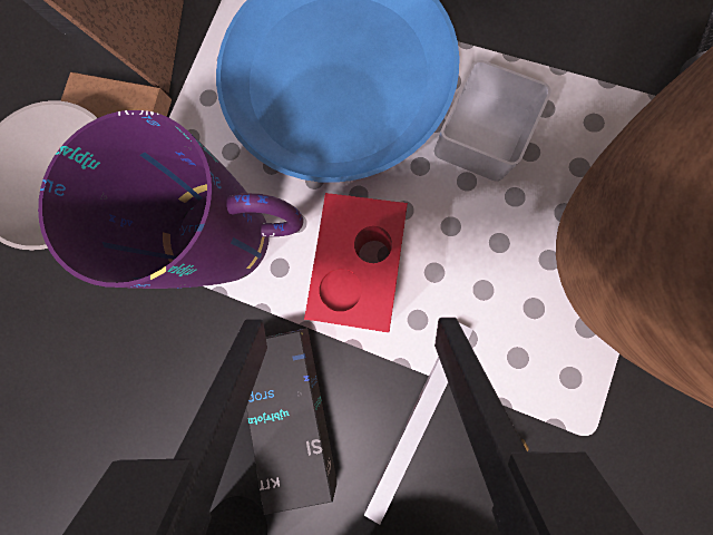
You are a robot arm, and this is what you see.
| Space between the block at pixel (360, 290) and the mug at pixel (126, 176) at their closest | 0.01 m |
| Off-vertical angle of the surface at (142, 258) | 5 degrees |
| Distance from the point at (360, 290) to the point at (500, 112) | 0.18 m |
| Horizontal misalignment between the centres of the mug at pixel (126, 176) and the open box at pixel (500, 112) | 0.22 m |
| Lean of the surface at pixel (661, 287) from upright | 4 degrees |
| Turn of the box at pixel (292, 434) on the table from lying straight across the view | 78 degrees |
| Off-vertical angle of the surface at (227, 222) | 2 degrees |
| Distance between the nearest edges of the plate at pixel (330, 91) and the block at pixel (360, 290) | 0.02 m |
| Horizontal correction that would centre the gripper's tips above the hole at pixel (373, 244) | 0.05 m |
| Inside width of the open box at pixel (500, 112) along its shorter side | 0.05 m |
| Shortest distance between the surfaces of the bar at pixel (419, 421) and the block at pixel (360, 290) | 0.04 m |
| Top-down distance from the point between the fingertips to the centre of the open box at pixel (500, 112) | 0.17 m |
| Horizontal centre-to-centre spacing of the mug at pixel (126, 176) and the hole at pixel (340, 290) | 0.11 m |
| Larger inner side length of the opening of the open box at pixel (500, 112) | 0.06 m |
